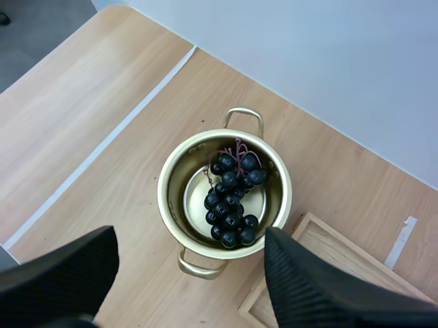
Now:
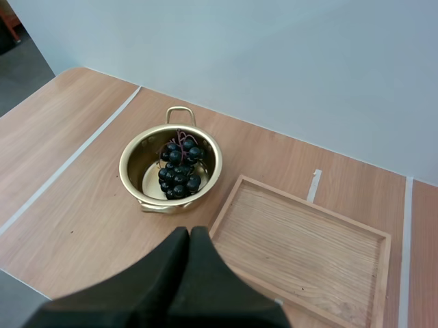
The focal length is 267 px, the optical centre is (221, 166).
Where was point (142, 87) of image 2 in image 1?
[197, 48]
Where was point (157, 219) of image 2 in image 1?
hidden
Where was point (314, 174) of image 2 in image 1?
[405, 223]
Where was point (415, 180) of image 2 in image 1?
out of view
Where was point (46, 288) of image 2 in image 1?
hidden
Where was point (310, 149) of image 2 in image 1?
[408, 183]
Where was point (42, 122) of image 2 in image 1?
[74, 84]
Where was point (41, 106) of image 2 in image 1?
[74, 60]
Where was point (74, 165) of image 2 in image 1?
[107, 153]
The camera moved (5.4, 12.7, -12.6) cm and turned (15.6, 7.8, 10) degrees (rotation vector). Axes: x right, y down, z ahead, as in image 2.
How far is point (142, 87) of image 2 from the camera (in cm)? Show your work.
Match in image 1: (197, 48)
Lens distortion: small
Without the rotation = (197, 48) rotated by (-15.6, -7.8, -10) degrees = (150, 134)
Parallax in y = 134 - 87 = 47 px
Pixels from centre = 134 - 166 = -32 px
Depth = (focal length * move down - pixels from centre * move ahead) / parallax = (267 * 12.7 - (-32) * (-12.6)) / 47 = (3390.9 - 403.2) / 47 = 2987.7 / 47 = 63.6 cm
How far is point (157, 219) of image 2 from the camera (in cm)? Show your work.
Match in image 1: hidden, so can't triangulate
Estimated depth ≈ 44.9 cm
